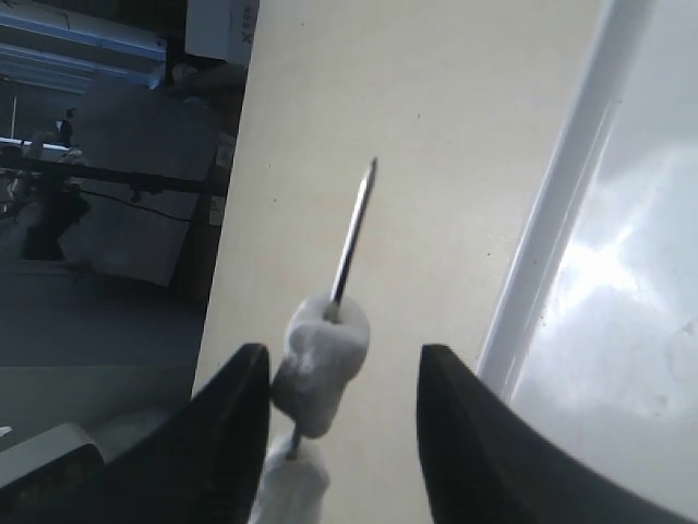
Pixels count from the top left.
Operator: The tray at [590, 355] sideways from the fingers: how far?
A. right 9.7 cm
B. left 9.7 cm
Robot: A. right 9.7 cm
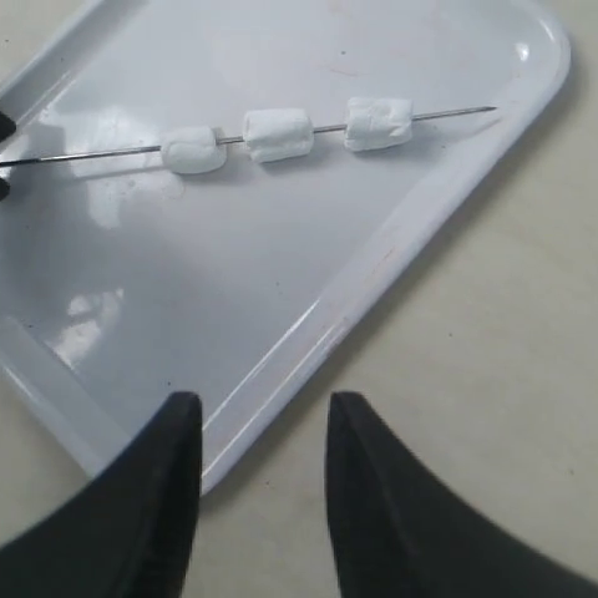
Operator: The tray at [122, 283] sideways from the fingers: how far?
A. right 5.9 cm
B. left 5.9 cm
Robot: B. left 5.9 cm
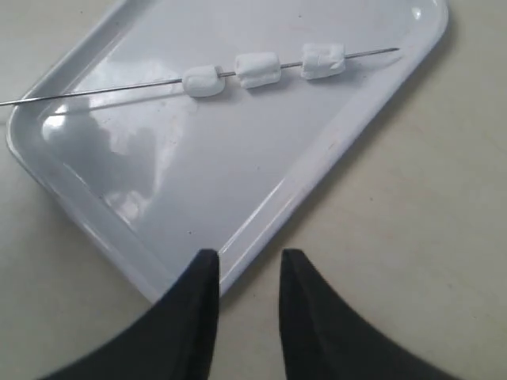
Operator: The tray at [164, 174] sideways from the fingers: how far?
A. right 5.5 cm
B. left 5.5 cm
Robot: B. left 5.5 cm
